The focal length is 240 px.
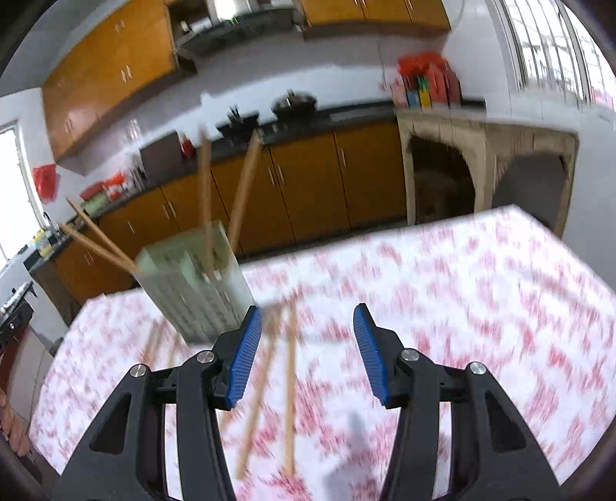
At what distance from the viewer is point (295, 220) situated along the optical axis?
60.40 inches

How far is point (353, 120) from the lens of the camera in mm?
1232

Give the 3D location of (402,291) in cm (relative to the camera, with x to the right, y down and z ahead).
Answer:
(13.8, 5.9, 32.1)

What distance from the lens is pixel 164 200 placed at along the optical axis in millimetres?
1355

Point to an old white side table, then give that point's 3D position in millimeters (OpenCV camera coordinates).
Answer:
(481,162), at (577, -292, 591)

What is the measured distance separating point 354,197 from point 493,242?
1.17 metres

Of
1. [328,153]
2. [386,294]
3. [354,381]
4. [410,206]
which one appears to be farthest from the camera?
[410,206]

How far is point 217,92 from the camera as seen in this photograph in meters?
1.49

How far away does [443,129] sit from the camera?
2.462 ft

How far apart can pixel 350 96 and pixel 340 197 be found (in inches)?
35.89

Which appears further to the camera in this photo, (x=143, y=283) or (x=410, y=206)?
(x=410, y=206)

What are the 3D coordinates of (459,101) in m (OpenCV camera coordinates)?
(1.183, -1.154, 1.291)

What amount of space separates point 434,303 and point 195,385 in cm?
30.8

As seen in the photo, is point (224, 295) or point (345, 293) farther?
point (345, 293)

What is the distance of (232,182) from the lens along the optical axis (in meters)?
1.35

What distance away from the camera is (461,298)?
0.28 meters

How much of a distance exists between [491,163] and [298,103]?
117.0cm

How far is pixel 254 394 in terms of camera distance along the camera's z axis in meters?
0.23
